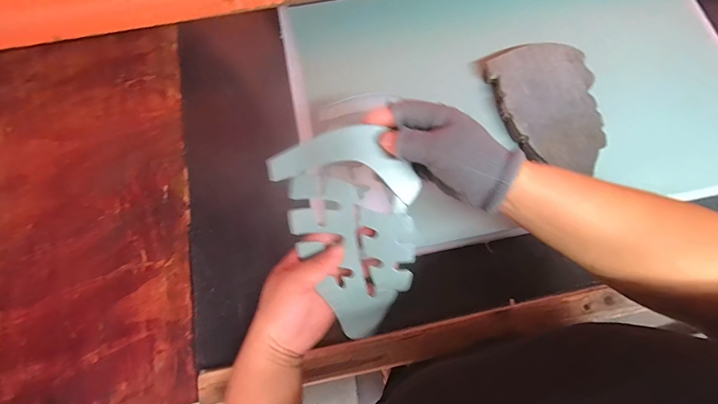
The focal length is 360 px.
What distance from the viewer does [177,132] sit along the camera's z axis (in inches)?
19.61

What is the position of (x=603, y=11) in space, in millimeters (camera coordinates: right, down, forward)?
(380, -297, 561)

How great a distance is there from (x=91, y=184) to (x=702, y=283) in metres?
0.639

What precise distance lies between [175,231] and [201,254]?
52 millimetres

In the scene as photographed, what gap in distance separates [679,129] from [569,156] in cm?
25.0

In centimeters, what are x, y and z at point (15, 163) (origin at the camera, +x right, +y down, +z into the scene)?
(-46.3, -5.1, 48.6)

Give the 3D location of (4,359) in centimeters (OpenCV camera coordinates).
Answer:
(-40.6, 18.0, 41.3)

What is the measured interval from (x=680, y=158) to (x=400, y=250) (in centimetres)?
49.9

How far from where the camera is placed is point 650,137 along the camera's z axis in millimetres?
557

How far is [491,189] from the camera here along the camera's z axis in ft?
0.917

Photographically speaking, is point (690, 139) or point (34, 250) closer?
point (34, 250)

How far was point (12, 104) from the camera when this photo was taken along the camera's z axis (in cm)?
51.5

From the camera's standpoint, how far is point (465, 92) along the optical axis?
2.413 feet

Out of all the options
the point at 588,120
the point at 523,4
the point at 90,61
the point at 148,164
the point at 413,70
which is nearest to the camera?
the point at 588,120

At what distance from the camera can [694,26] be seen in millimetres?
507

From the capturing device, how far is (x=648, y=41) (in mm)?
534

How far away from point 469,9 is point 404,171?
1.536 ft

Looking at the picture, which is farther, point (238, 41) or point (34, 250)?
point (238, 41)

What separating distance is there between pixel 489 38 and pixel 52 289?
0.764m

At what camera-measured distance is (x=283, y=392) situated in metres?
0.296

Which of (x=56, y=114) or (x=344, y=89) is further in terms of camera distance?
(x=344, y=89)

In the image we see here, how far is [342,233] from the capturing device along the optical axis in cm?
31.8

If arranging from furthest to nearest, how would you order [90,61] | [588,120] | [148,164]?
[90,61] > [148,164] > [588,120]
